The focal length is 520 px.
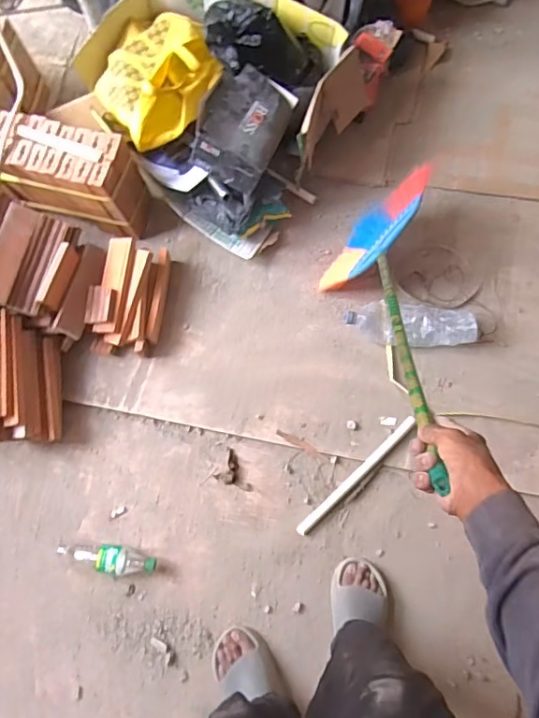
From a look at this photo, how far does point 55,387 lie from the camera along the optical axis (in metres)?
1.195

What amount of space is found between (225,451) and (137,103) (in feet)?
2.662

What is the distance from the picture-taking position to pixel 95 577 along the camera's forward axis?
1.143m

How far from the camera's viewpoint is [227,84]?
3.723 feet

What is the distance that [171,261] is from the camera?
1.321 meters

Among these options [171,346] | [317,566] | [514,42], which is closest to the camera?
[317,566]

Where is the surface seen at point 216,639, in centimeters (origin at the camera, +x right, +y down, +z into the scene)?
(-11.0, 58.6, 109.7)

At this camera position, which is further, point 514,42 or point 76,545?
point 514,42

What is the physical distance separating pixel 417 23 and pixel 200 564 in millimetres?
1463

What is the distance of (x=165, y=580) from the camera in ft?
3.747

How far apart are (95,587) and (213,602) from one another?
257mm

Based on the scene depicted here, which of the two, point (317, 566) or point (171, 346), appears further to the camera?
point (171, 346)

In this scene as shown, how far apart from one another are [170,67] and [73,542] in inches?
42.39

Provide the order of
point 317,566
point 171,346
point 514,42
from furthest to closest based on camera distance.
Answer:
1. point 514,42
2. point 171,346
3. point 317,566

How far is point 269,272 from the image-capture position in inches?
51.74

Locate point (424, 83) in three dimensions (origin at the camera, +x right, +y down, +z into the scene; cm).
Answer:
(41.3, -73.3, 138.7)

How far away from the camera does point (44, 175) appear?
1152 millimetres

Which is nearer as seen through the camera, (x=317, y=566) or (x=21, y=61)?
(x=317, y=566)

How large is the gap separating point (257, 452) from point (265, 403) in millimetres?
112

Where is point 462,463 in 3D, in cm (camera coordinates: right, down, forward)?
(19.2, 10.3, 51.6)

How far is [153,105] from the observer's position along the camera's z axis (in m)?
1.207

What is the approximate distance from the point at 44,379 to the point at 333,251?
2.448ft

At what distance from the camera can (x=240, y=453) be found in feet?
3.931
